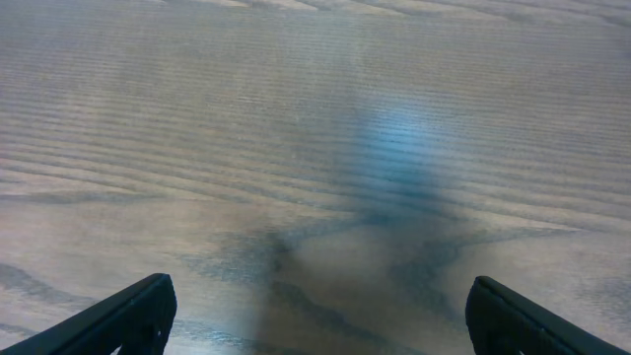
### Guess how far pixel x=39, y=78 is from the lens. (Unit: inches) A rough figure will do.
approximately 9 inches

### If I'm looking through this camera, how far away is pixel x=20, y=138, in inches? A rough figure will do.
approximately 8 inches

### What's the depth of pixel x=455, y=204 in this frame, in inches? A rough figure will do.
approximately 8 inches

